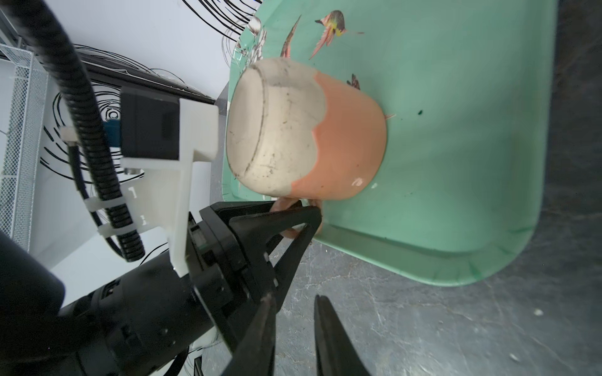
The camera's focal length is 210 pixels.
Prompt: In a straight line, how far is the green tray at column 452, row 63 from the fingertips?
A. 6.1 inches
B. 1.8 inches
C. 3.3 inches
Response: A

